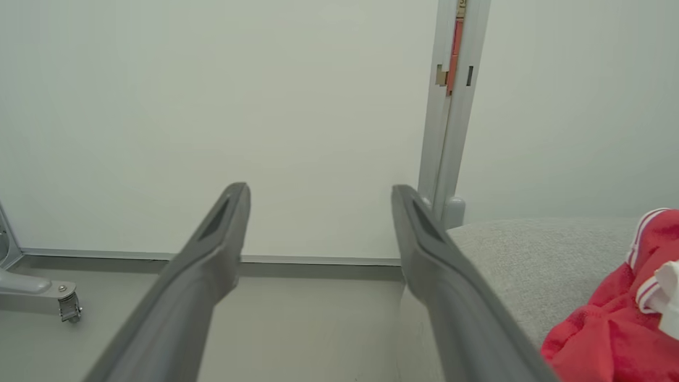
[request] Give me the range from the camera to the surface at (386, 27). [cm]
[reply] 59.2
[request] Give me the range from the camera to the surface at (457, 363). [cm]
[reply] 6.8
[request] Give me the range from the camera to the surface at (296, 257). [cm]
[reply] 81.0
[request] Give me the range from the camera to the surface at (309, 308). [cm]
[reply] 77.3
